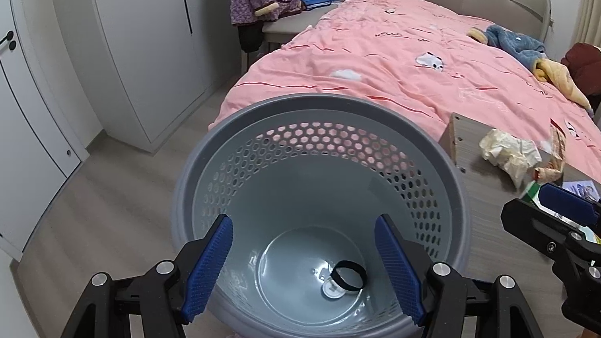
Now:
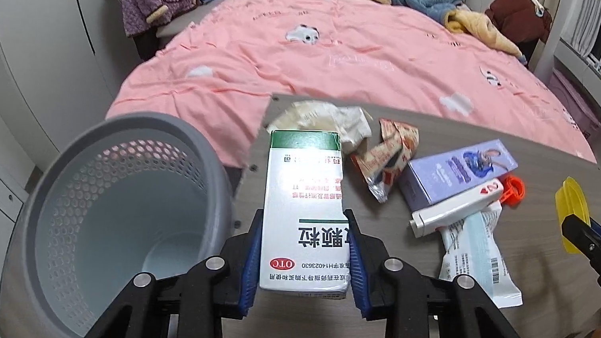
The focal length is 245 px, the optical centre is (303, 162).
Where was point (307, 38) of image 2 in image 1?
[434, 66]
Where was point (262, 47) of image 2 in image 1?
[401, 66]
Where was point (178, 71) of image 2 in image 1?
[322, 69]
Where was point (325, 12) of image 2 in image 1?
[438, 43]
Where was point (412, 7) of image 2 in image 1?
[505, 50]
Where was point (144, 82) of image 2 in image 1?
[278, 70]
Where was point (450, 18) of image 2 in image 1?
[537, 66]
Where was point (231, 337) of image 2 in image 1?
hidden
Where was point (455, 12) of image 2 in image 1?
[541, 60]
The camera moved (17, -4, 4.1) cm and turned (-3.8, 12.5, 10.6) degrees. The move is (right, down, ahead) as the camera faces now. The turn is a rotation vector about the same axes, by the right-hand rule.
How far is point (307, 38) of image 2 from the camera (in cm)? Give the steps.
Same point in image 1: (434, 66)
Lens distortion: too large to triangulate
Depth: about 59.4 cm
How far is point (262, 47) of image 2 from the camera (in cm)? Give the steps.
Same point in image 1: (401, 66)
Lens distortion: too large to triangulate
Depth: about 53.6 cm
